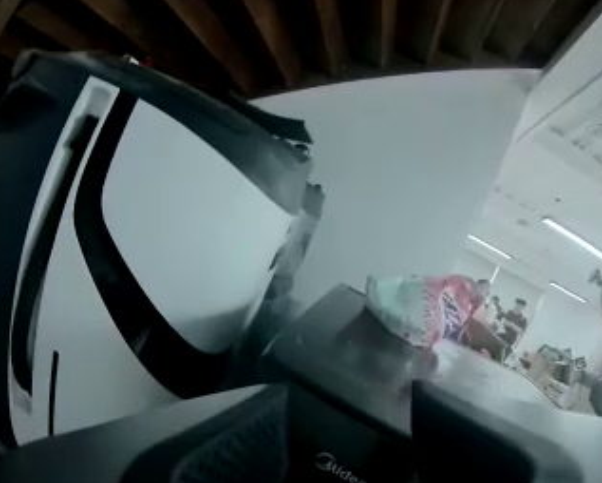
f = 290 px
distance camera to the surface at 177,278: 443 millimetres
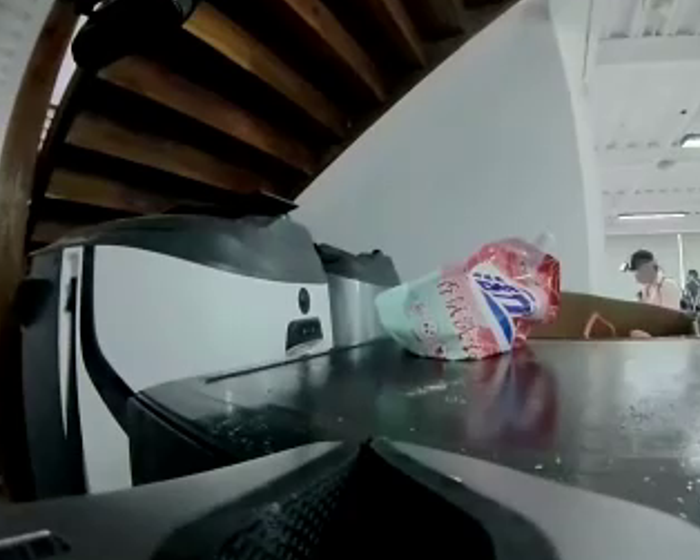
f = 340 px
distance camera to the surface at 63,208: 1321 millimetres
